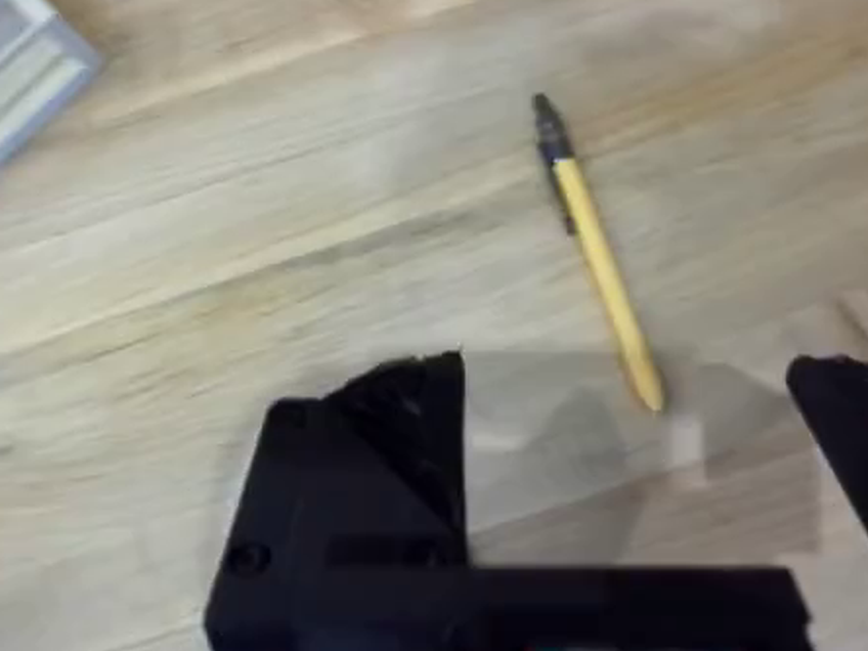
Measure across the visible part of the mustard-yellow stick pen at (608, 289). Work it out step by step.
True span ~ 14.8 cm
Opposite edges: (535, 95), (655, 412)
Apparent span = sqrt((655 - 535)**2 + (412 - 95)**2) = 339 px
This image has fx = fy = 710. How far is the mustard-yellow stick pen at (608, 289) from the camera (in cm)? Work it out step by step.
Depth = focal length * true span / apparent span = 710 * 14.8 / 339 = 31.0 cm
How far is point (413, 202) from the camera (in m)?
0.321
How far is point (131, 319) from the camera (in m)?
0.320
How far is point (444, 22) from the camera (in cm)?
33.4
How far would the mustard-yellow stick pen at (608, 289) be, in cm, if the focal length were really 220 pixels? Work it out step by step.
Depth = focal length * true span / apparent span = 220 * 14.8 / 339 = 9.6 cm
